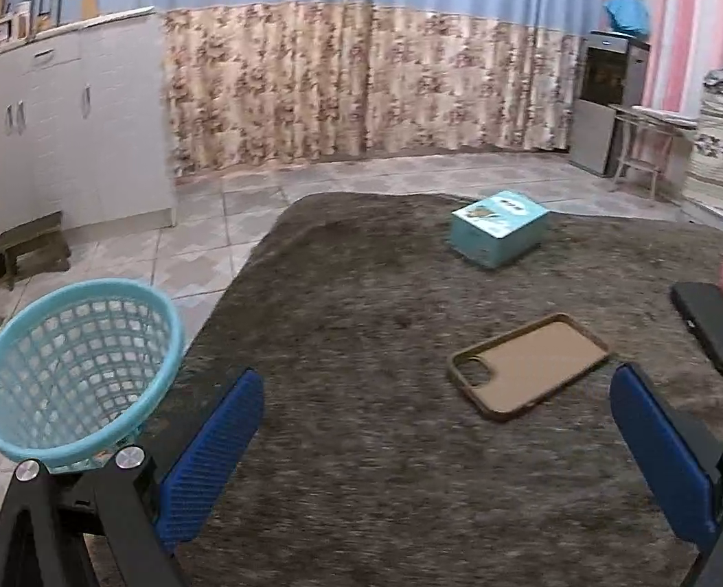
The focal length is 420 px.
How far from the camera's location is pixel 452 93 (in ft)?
8.134

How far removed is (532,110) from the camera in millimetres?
2658

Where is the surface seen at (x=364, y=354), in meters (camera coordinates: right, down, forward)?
(0.002, 0.052, 0.359)

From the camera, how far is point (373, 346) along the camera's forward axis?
368mm

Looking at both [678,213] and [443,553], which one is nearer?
[443,553]

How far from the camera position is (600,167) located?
2.524 metres

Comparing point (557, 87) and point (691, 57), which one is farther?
point (557, 87)

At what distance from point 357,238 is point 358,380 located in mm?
228

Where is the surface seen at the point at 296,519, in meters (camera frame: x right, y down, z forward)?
(-0.044, 0.138, 0.233)

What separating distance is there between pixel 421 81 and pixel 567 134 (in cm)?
128.5

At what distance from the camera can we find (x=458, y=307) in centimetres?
41.3

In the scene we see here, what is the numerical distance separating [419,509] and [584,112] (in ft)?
10.226

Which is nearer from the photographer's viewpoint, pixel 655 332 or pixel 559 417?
pixel 559 417

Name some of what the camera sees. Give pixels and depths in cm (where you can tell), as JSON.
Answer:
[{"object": "teal box", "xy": [498, 228], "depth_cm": 45.8}, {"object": "light blue basket", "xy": [78, 366], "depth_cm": 45.1}, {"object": "brown phone case", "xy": [529, 364], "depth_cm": 34.2}, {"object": "small stool", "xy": [26, 250]}, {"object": "black flat case", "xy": [719, 327], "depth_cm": 33.4}]

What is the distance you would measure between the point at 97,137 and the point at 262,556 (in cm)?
174.6

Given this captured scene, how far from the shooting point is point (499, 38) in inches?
90.84

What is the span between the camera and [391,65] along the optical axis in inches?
88.54

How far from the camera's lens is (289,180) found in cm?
221.0
